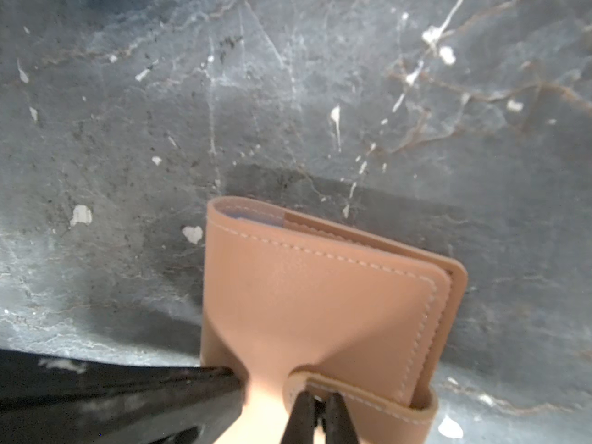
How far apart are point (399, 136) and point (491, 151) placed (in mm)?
25

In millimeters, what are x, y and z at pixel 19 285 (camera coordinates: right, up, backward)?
(-130, -28, -157)

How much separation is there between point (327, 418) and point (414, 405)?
1.15 inches

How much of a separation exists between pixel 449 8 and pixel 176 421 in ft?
0.419

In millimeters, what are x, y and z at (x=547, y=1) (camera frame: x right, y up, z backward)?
(59, 49, -69)

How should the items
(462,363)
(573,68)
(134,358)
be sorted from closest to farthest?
(573,68), (462,363), (134,358)

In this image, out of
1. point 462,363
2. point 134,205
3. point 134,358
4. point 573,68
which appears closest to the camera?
point 573,68

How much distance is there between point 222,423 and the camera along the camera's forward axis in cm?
10.4

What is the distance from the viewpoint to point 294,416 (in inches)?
3.12

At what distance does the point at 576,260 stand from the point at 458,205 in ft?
0.114

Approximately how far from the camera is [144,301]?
13.3 cm

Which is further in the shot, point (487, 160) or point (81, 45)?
point (81, 45)

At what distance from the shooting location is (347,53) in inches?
3.39

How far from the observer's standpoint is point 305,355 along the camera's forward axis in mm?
93

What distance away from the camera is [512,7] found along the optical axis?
71 millimetres

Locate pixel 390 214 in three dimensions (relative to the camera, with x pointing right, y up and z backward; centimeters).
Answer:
(2.9, 0.2, -9.2)

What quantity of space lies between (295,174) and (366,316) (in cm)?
4.6

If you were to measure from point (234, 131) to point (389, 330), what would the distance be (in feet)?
0.244

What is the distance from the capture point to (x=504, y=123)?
7.7 centimetres

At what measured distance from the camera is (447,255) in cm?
8.9

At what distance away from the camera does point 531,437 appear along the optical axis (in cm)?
9.3

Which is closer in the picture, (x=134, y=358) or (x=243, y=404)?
(x=243, y=404)

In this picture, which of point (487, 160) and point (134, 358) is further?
point (134, 358)
